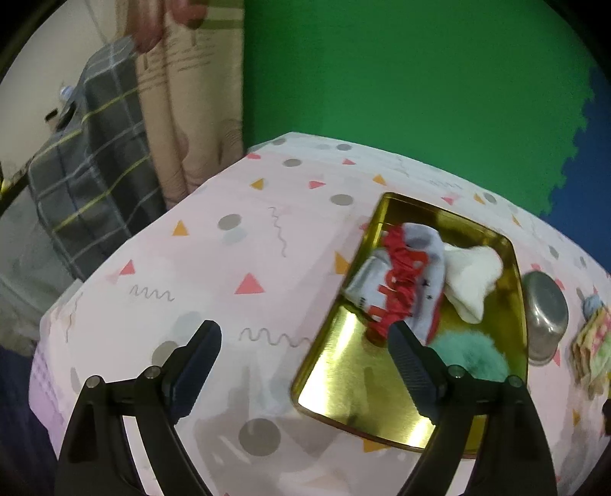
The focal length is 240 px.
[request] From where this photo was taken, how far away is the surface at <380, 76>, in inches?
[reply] around 13.3 in
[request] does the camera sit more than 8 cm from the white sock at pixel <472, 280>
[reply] yes
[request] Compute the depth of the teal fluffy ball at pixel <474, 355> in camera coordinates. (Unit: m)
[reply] around 0.145 m
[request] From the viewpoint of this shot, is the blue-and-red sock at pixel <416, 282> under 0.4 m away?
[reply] yes
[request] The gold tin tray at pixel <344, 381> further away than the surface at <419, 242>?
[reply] no
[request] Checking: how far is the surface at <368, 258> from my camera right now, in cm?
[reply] around 23.1 cm
